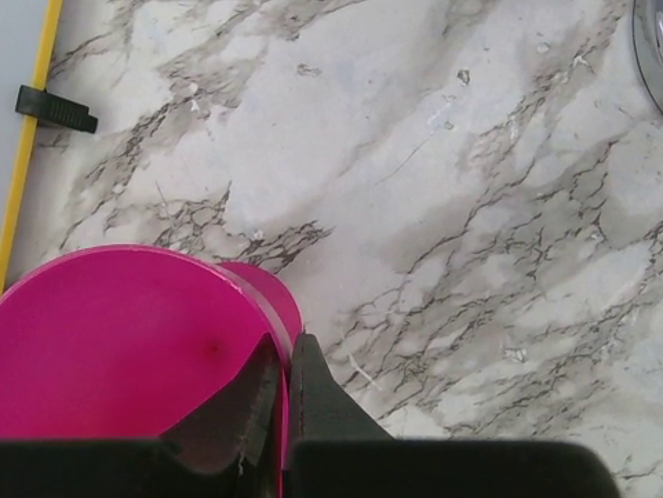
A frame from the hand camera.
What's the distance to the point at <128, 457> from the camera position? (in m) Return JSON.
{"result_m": 0.032}

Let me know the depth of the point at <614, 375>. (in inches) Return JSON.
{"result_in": 11.1}

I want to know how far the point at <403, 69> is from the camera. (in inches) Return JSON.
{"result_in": 11.1}

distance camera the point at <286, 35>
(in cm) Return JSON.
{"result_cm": 28.3}

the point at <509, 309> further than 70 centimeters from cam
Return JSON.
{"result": false}

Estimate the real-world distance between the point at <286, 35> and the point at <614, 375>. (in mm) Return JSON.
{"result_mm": 246}

